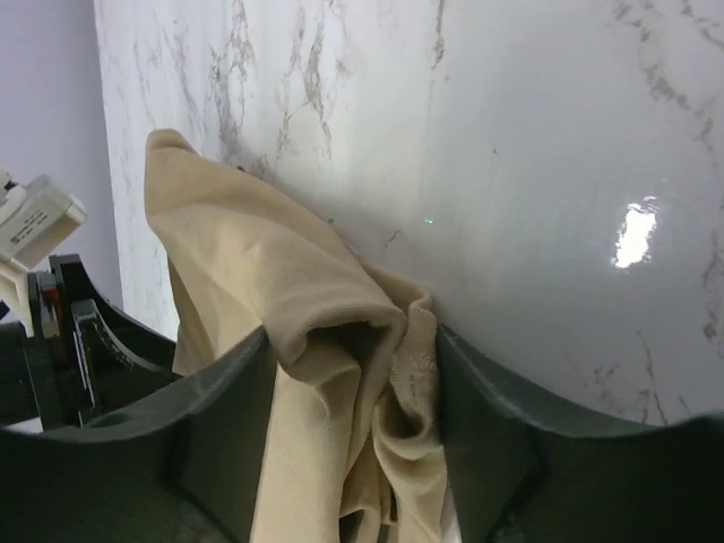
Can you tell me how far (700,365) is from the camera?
3.66 inches

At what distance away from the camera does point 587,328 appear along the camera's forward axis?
0.111 m

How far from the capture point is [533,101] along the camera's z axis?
4.49 inches

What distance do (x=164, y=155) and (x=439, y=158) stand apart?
0.159 meters

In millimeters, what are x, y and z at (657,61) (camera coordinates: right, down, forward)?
(63, -44, 92)

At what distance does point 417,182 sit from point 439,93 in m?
0.029

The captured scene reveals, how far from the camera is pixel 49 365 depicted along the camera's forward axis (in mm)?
223

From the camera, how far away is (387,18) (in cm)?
15.1

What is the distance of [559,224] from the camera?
0.371 feet

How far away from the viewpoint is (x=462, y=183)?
13.6 cm

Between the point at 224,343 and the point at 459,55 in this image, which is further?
the point at 224,343

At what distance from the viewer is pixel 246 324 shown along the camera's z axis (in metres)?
0.197

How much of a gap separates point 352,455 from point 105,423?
9.3 centimetres

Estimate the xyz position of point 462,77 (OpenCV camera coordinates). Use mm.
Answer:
(30, -58, 131)

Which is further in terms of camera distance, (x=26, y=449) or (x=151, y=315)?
(x=151, y=315)

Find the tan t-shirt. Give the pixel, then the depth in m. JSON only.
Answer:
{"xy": [260, 260], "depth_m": 0.160}

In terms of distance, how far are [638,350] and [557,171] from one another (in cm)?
4.7

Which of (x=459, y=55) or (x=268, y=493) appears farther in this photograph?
(x=268, y=493)
